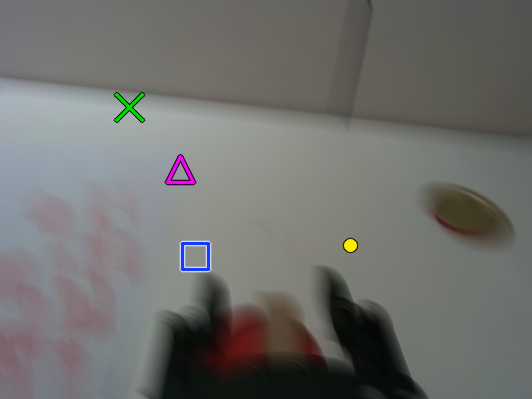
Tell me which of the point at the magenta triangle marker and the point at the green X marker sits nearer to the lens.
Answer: the point at the magenta triangle marker
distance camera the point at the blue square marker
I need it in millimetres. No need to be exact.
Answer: 278 mm
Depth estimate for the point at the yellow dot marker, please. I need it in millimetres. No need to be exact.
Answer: 301 mm
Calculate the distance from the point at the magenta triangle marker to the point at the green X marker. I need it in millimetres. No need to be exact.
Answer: 150 mm
